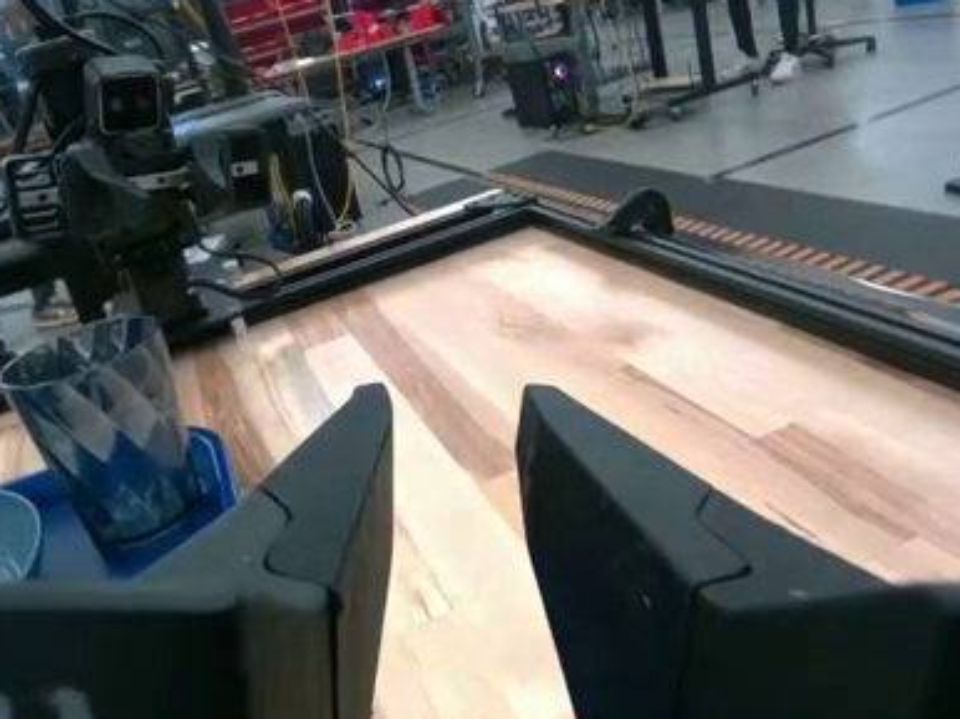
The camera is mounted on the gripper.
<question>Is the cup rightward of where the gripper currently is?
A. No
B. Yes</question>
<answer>A</answer>
